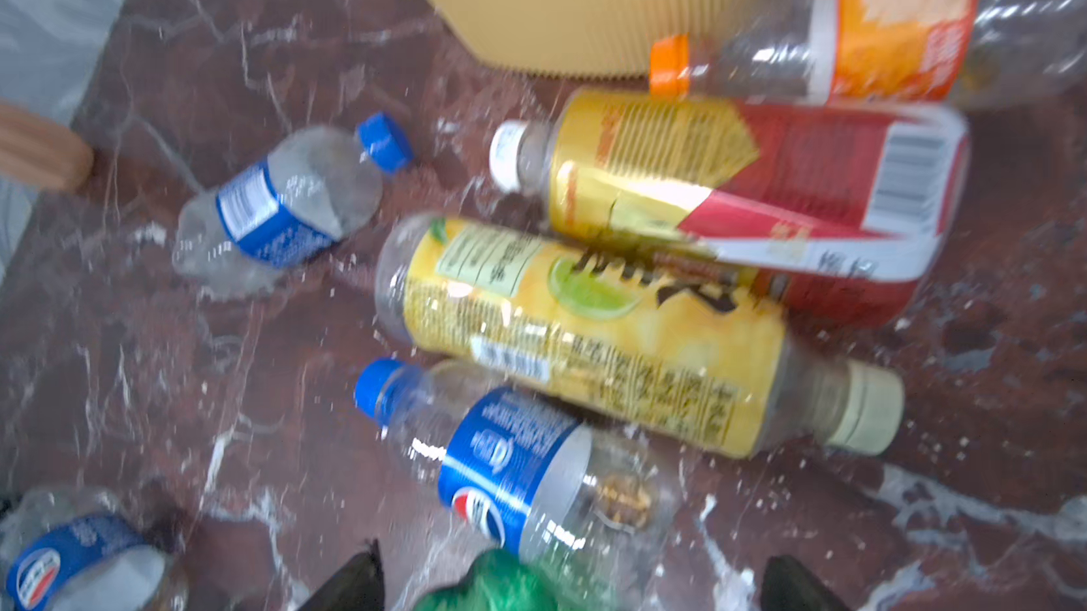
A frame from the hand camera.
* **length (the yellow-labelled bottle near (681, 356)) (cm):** 21.0
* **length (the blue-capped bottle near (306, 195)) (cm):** 15.7
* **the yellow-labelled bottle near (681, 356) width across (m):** 0.056
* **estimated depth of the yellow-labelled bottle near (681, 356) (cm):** 15.6
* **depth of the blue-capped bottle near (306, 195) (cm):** 25.5
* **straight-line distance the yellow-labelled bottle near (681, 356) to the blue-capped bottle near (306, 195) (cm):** 23.0
